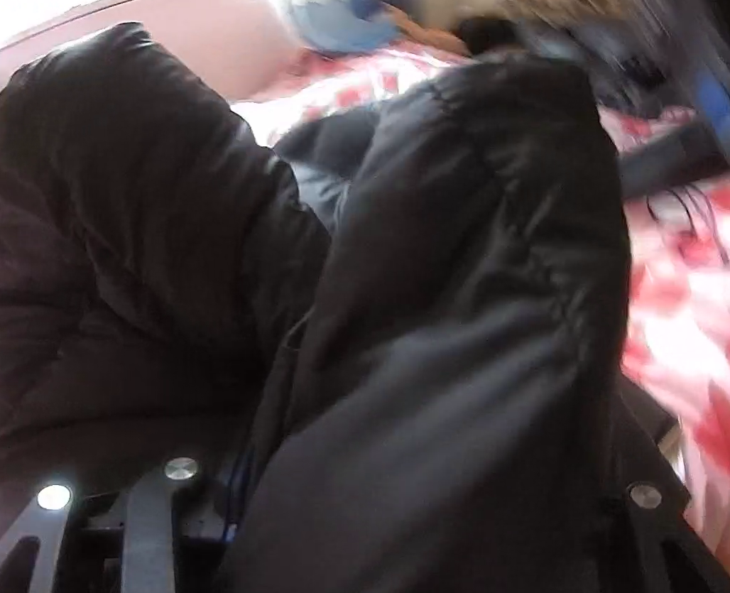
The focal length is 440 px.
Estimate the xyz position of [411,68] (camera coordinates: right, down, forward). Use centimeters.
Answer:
(10.7, -50.6, 88.5)

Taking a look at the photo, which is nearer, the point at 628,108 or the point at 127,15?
the point at 628,108

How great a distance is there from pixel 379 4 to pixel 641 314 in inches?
49.90

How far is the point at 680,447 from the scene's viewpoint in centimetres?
20.9

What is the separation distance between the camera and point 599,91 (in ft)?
2.116

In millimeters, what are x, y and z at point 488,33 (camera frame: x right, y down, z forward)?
(321, -668, 952)

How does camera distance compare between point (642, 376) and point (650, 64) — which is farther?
point (650, 64)

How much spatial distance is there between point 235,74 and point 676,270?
4.010ft

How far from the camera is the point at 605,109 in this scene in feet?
2.001

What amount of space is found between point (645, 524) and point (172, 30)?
133.6cm

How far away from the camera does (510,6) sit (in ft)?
2.954

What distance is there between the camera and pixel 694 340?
0.265 m

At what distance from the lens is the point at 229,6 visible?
1.031m

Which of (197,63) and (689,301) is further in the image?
(197,63)

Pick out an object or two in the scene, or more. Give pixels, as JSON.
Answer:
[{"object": "black padded coat", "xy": [219, 243]}]

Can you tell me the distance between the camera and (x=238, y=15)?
3.483 ft

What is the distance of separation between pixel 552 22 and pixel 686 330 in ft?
2.633

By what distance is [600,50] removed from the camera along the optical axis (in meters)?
0.664
